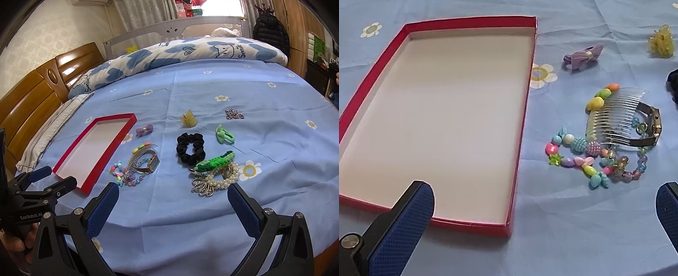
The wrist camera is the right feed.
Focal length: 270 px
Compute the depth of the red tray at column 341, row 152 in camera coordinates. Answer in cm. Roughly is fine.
Approx. 27 cm.

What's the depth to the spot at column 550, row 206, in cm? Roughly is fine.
Approx. 22 cm.

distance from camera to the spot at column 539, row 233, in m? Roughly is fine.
Approx. 0.20 m.

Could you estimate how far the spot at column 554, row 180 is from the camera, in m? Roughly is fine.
Approx. 0.23 m.

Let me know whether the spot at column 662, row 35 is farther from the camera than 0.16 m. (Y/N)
Y.

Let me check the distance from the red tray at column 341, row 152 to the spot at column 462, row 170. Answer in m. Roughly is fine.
Approx. 0.15 m.

